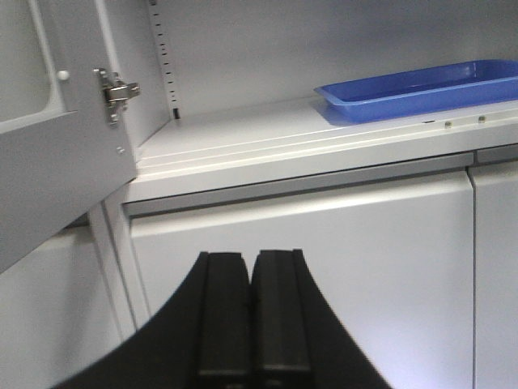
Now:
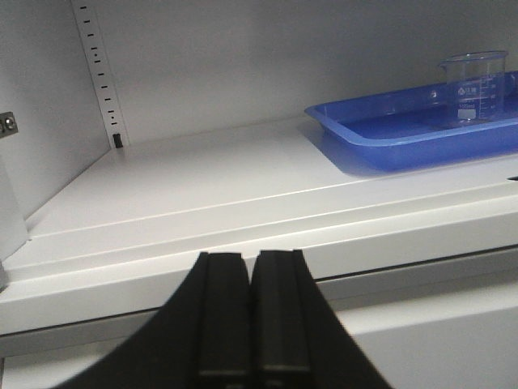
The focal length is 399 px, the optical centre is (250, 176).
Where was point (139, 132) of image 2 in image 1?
[192, 107]
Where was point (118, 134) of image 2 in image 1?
[177, 109]
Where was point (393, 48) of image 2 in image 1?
[388, 43]
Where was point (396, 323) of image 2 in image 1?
[352, 203]
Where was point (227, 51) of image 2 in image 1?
[259, 46]
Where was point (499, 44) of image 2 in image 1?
[474, 40]
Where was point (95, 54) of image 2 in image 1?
[163, 49]
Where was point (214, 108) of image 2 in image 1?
[247, 89]
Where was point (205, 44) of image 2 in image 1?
[242, 41]
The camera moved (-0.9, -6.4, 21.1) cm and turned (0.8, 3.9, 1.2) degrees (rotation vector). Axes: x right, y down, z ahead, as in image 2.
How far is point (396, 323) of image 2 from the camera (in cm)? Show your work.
Same point in image 1: (352, 203)
Lens distortion: small
Corrected for the turn = (352, 203) rotated by (-0.8, -3.9, -1.2) degrees = (324, 206)
Parallax in y = 206 - 323 = -117 px
Pixels from centre = 206 - 176 = 30 px
Depth = (focal length * move down - pixels from centre * move ahead) / parallax = (399 * (-6.4) - 30 * 21.1) / (-117) = (-2553.6 - 633) / (-117) = -3186.6 / (-117) = 27.2 cm
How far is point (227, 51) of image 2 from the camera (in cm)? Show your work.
Same point in image 1: (259, 46)
Lens distortion: small
Corrected for the turn = (259, 46) rotated by (-0.8, -3.9, -1.2) degrees = (229, 52)
Parallax in x = 229 - 227 = 2 px, too small to triangulate
Estimated depth: about 64.2 cm
